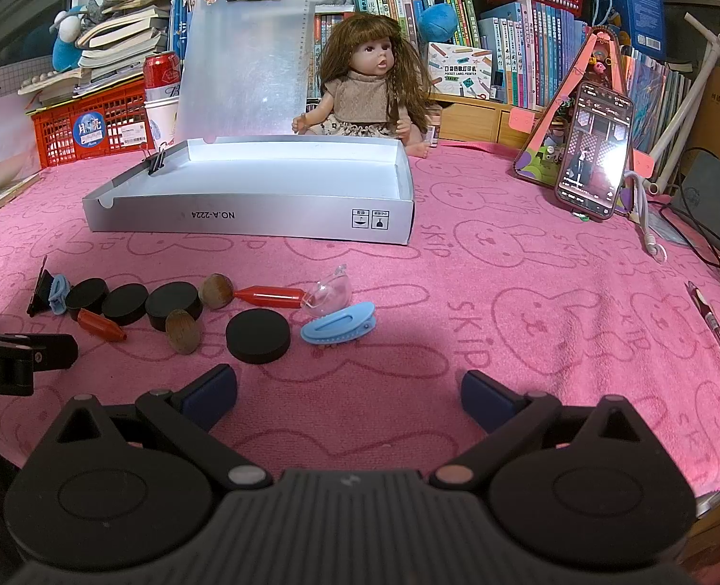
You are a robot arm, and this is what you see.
Based on this photo, what's the distance between pixel (608, 195) and pixel (559, 161)? In centimetres, please. Just the number.
10.2
Seen from the camera, which is farther off, pixel (608, 195) or pixel (345, 329)?
pixel (608, 195)
What distance is pixel (447, 232) from the camera at? In centimetres, please. Just the number.
28.9
Checking: how far is pixel (447, 232) from pixel (370, 42)? In centimetres, please. Just the number.
34.1
Could you estimate how far pixel (500, 407) is from the camera? In centimetres, please. Just the number.
10.1
Camera-to-pixel (246, 264) range? In centimetres, please. Just the number.
23.3
Where along the depth axis is pixel (559, 161), counting from the camera? In centimetres, please. Just the number.
40.5
